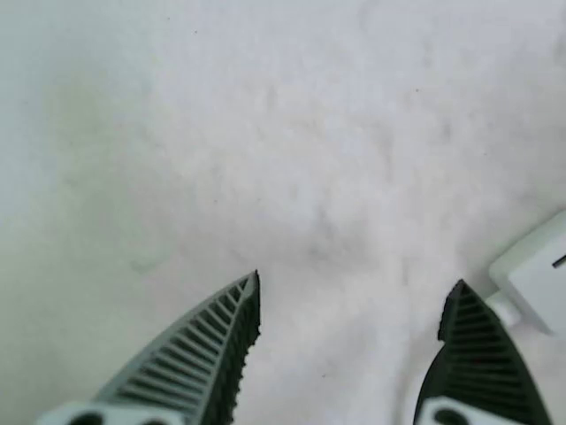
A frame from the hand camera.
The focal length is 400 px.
Measured from the camera, pixel 60,261 is 16.0 centimetres away.
Seen from the camera, pixel 246,47 lies at a depth of 15.0 centimetres.
The camera sees pixel 133,43 at a depth of 15.5 centimetres.
The estimated depth of pixel 55,59 from the camera is 15.9 centimetres.
The distance between the lens and pixel 177,56 is 15.3 centimetres.
Looking through the camera, pixel 541,96 is about 13.8 centimetres away.
Measured point to point, pixel 541,96 and pixel 177,56 are 13.1 centimetres apart.
